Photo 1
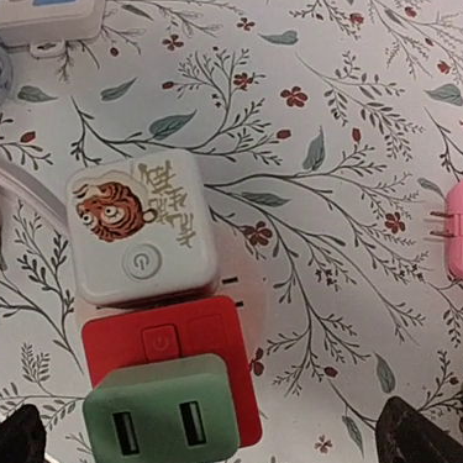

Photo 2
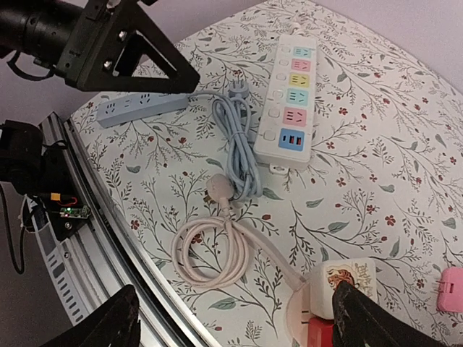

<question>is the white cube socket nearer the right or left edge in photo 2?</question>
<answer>right</answer>
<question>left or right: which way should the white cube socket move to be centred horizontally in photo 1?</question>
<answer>right</answer>
